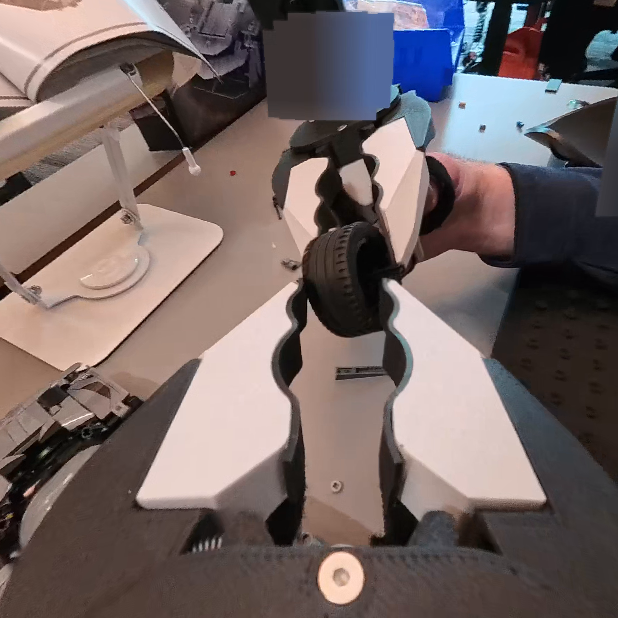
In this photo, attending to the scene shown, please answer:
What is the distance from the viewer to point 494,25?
1433 millimetres

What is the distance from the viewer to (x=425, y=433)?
0.07 m

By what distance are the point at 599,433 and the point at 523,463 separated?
24.0 cm

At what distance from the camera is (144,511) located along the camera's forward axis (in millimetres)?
63

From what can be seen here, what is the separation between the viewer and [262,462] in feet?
0.22

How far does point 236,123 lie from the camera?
657mm

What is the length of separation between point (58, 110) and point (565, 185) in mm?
385

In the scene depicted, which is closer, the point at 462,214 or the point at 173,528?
the point at 173,528

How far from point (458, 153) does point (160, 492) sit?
22.11 inches

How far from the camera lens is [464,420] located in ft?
0.24

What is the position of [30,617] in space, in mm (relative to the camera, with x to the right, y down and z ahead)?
(-37, 41, 51)

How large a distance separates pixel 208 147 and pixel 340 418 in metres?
0.50

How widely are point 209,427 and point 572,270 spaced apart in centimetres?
34.0

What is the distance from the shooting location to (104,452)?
0.07m

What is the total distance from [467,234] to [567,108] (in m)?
0.46

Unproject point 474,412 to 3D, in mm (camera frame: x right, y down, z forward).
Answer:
(35, 22, 75)

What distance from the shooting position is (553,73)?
1704 mm

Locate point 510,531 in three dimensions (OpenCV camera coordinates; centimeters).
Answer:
(3.2, 3.5, 5.4)

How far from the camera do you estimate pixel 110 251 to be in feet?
1.52
